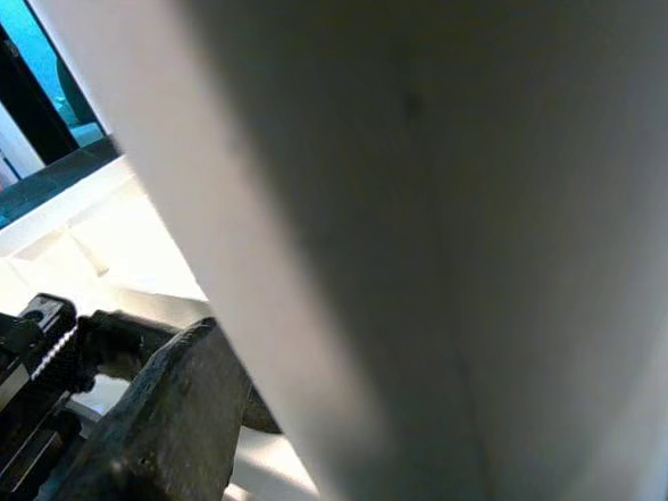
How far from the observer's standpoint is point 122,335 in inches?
6.06

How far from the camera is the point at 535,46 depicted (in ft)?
0.148

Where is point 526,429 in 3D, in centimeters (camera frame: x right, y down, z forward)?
(2.8, 2.6, 6.7)

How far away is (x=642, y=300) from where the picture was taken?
0.214 ft

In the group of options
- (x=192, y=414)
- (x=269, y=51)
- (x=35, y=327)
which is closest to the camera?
(x=269, y=51)

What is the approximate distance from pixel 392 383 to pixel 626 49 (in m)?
0.049

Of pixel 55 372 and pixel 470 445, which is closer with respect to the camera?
pixel 470 445

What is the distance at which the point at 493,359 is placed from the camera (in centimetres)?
6.0

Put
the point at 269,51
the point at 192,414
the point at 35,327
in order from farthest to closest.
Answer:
the point at 35,327 → the point at 192,414 → the point at 269,51

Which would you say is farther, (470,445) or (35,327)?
(35,327)

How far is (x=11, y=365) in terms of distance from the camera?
121mm

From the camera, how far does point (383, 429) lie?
7.0 centimetres

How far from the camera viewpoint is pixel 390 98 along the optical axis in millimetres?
46

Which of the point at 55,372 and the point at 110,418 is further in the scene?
the point at 55,372

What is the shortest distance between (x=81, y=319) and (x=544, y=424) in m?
0.148

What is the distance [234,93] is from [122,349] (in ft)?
0.414

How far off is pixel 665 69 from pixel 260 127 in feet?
0.151

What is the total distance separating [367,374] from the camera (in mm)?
64

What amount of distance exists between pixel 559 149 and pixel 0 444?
142 mm

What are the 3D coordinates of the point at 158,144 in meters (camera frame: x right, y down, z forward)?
(-0.024, -0.014, 0.063)

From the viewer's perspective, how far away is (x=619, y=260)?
60 millimetres

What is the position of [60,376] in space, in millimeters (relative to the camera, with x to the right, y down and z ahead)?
(-81, 37, 137)

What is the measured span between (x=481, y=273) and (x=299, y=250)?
2.2cm
